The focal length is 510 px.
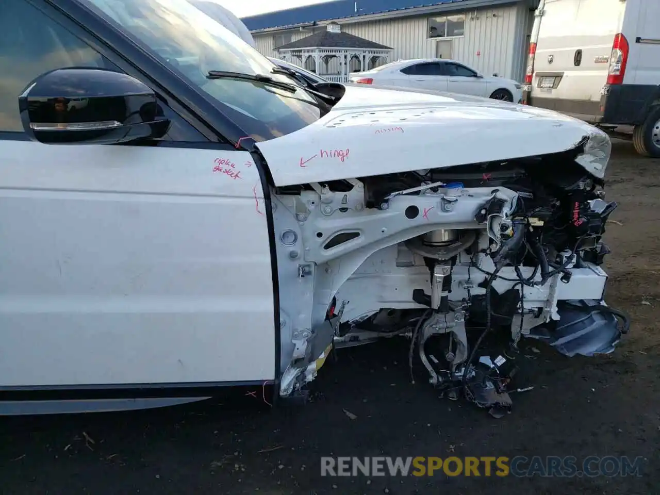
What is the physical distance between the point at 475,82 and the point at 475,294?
1230cm

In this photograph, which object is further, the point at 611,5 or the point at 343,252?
the point at 611,5

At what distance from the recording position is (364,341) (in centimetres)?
285

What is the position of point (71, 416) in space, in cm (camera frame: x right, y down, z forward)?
(-127, 83, 251)

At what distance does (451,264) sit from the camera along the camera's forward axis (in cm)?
231

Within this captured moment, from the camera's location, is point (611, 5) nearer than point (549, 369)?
No

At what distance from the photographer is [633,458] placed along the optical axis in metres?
2.24

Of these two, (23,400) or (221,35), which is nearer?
(23,400)

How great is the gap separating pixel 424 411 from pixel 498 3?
17519mm

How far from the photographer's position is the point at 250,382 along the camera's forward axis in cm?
198

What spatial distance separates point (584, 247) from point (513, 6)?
17.0 m

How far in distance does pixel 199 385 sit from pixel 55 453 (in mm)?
897

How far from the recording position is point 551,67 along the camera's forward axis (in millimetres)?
9062

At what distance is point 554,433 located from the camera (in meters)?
2.39

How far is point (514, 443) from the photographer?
2.34m

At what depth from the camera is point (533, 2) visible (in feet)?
53.5

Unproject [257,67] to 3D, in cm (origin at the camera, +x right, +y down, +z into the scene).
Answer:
(-36, -89, 251)

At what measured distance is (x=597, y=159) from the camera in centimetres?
222

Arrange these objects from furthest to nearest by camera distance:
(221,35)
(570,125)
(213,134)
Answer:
1. (221,35)
2. (570,125)
3. (213,134)

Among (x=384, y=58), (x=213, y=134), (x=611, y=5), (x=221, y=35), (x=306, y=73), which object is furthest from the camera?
(x=384, y=58)

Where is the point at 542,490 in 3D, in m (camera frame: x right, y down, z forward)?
(0.88, 1.00, 2.10)

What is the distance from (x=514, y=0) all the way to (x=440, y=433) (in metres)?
17.4

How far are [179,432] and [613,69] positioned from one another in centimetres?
802
